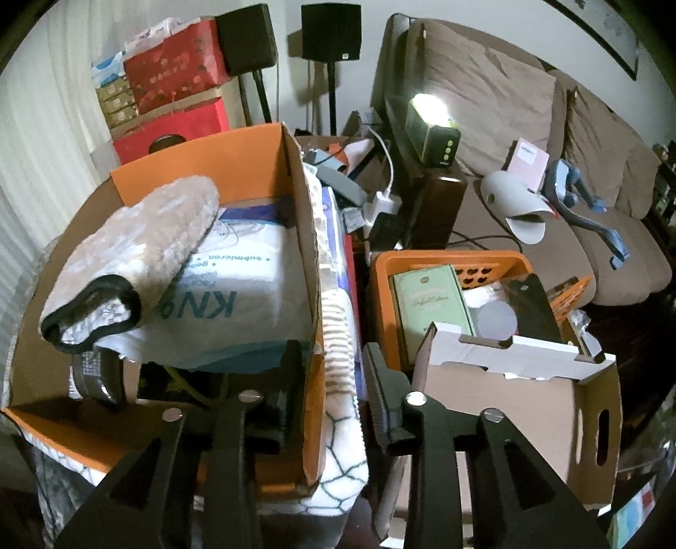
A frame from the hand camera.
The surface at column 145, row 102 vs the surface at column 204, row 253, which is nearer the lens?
The surface at column 204, row 253.
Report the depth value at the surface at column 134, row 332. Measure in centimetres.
11.9 cm.
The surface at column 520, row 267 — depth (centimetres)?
31.9 cm.
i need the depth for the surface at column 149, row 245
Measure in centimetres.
12.2 cm.
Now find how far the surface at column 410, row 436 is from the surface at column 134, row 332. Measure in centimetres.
15.1 cm.
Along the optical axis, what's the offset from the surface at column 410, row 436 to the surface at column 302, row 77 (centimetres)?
72.6 cm.
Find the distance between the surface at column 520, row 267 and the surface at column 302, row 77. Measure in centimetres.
99.5 cm.
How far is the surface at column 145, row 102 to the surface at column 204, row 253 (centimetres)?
70.2 cm.
